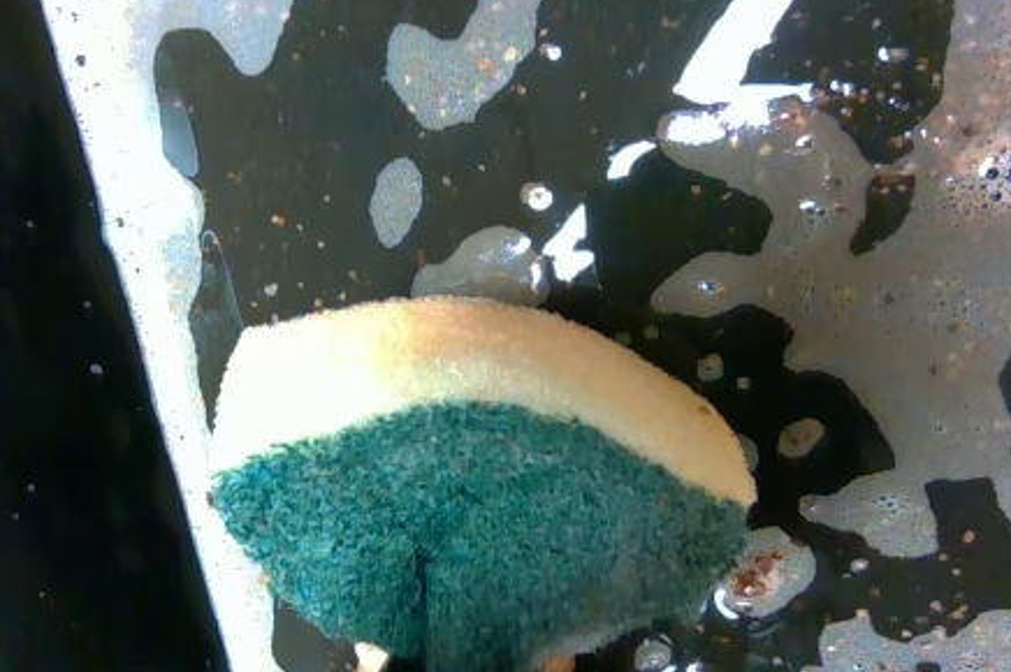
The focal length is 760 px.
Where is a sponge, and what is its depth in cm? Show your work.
Pixel: (481, 487)
Edges: (364, 641), (568, 323)
Apparent size = sqrt((568 - 364)**2 + (641 - 323)**2) = 378 px
Real size ~ 4.4 cm
Distance from the camera = focal length * real size / apparent size = 760 * 4.4 / 378 = 8.8 cm
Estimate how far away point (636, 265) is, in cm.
10.6
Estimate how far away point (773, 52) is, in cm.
9.6
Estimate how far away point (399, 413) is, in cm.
7.9
